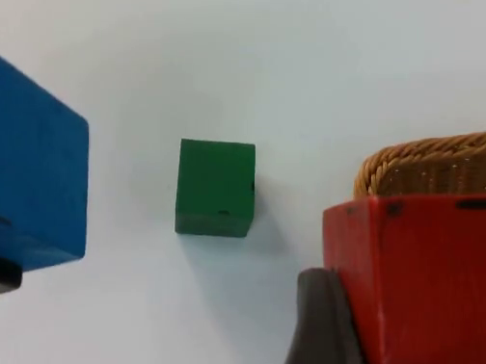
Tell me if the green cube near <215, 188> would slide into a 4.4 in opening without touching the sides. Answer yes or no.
Yes.
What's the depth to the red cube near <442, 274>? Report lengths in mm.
The camera is 84 mm from the red cube near <442, 274>.
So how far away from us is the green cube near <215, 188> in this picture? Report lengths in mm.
Close to 362 mm.
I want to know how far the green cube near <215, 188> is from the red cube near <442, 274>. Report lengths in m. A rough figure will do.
0.28 m or so.
